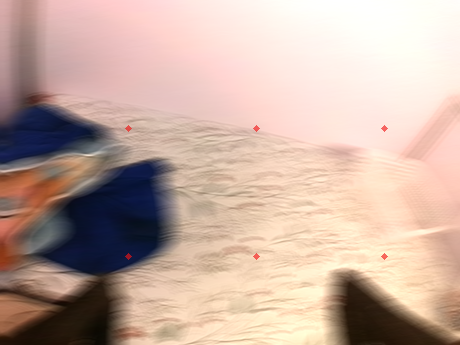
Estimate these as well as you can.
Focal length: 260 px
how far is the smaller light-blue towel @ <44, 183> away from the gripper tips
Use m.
0.326m
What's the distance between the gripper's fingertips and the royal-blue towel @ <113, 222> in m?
0.307m
